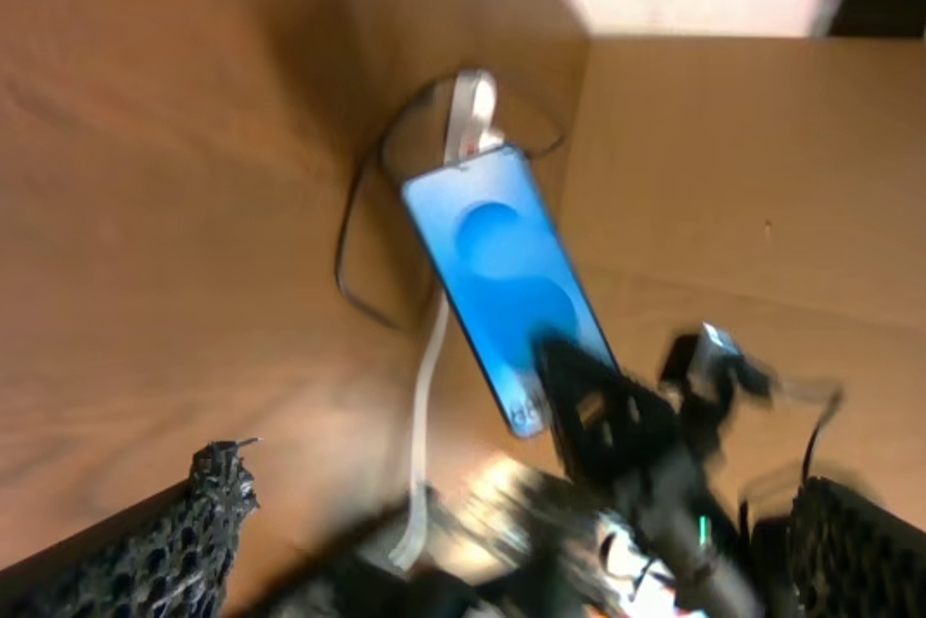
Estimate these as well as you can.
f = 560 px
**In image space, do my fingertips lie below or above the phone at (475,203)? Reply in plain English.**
In the 2D image, the fingertips are below the phone at (475,203).

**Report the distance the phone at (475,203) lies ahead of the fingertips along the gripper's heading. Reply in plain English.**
The remaining forward travel before the fingers are even with the phone at (475,203) is 8.6 inches.

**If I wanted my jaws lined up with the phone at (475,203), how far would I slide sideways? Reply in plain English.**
Seen from the wrist camera, the phone at (475,203) is offset from the fingertips by 0.9 inches left.

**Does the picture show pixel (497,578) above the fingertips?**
No.

